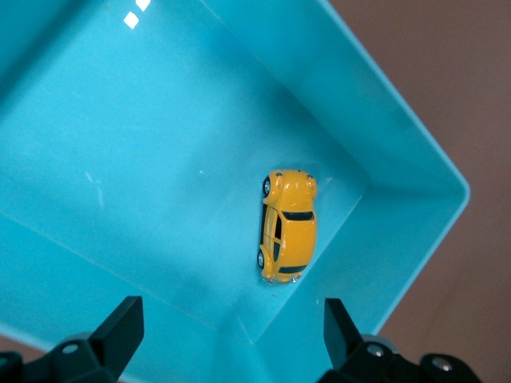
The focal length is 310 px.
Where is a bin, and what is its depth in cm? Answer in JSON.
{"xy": [399, 136], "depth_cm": 24.0}
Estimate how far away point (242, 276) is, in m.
0.30
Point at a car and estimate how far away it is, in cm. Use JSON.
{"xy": [287, 226], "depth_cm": 26.4}
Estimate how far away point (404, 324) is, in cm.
38.6
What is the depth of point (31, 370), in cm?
10.1
